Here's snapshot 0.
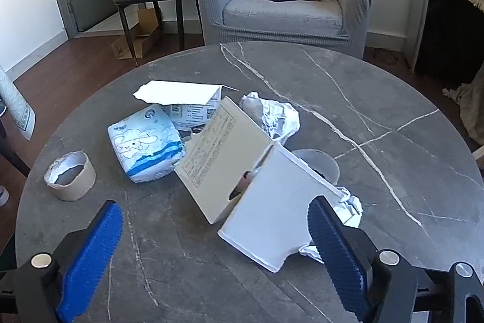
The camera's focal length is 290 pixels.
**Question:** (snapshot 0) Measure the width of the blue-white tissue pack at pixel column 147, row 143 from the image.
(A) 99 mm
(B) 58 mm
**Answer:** (B)

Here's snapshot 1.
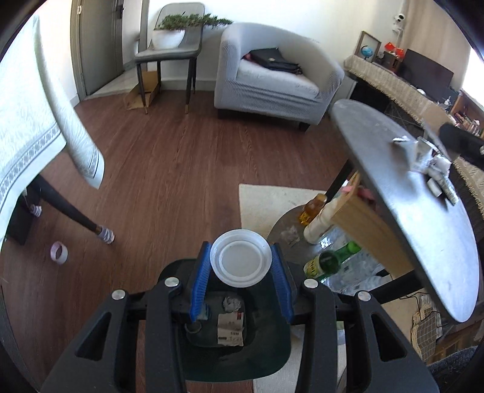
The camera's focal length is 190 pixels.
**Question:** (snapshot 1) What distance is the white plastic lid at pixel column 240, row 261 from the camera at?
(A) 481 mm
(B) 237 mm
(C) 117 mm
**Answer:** (C)

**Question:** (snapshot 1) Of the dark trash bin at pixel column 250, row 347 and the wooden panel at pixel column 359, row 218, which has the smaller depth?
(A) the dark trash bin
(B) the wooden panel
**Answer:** (B)

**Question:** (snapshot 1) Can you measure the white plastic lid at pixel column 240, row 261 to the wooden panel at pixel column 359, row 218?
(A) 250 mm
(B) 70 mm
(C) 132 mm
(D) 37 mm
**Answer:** (A)

